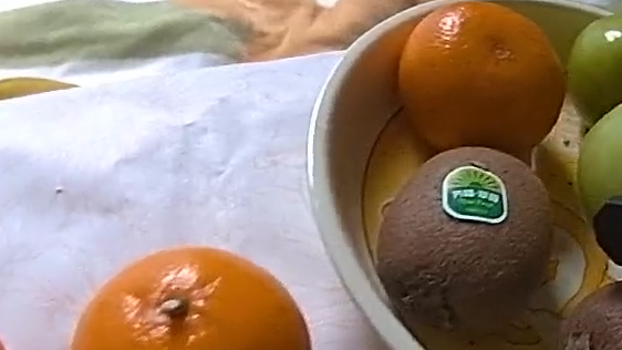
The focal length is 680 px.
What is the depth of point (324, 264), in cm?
21.8
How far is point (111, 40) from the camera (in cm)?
53.7
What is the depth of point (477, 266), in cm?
17.0
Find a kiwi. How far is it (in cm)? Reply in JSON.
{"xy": [464, 240], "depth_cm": 17.1}
